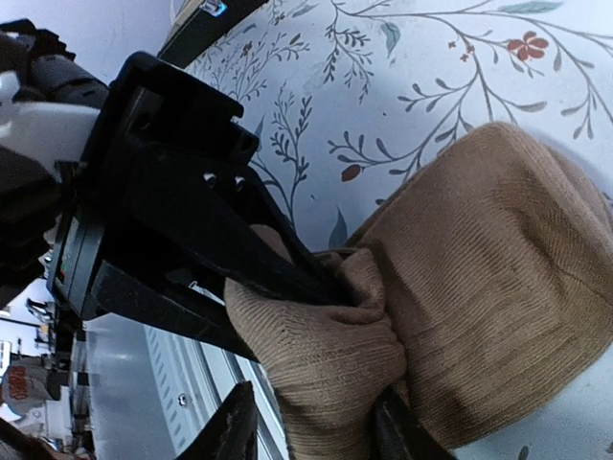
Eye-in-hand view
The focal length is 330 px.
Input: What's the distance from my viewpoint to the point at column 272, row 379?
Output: ~8.2cm.
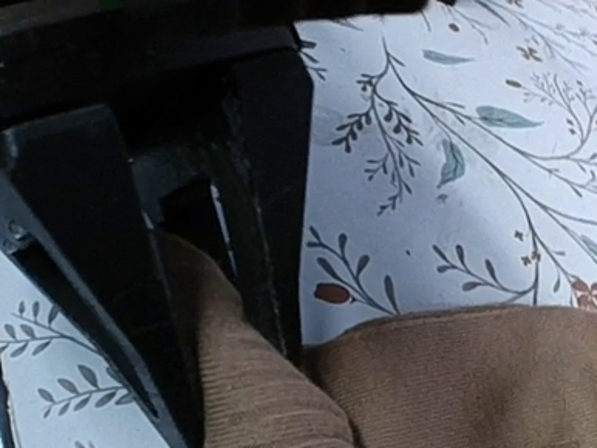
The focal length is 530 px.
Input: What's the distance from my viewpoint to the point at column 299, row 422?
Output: ~9.4cm.
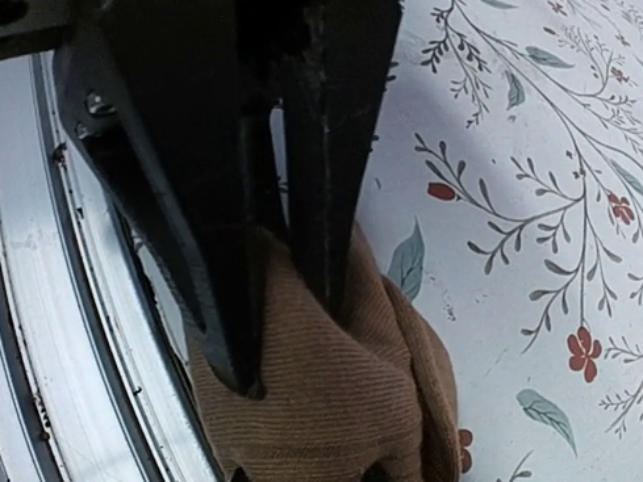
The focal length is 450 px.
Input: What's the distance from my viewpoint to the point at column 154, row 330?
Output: ~12.0cm.
